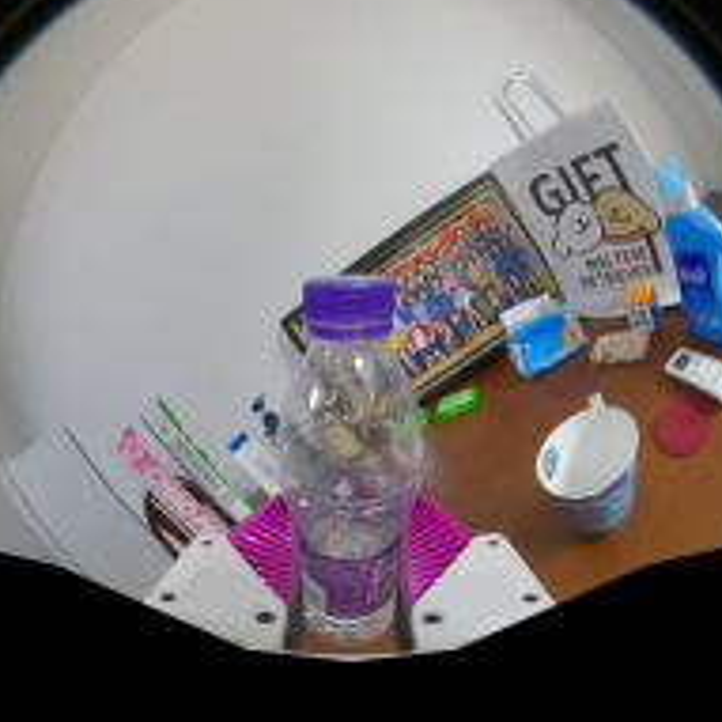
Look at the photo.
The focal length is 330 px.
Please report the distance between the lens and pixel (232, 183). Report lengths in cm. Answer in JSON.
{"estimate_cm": 69.7}
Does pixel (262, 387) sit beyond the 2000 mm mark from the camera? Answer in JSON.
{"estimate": false}
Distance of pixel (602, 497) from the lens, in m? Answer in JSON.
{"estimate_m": 0.172}
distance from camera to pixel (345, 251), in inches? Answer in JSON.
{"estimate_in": 29.0}
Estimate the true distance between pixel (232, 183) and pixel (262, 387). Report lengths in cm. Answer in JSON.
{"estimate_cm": 54.6}
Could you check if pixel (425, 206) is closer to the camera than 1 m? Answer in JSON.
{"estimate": true}
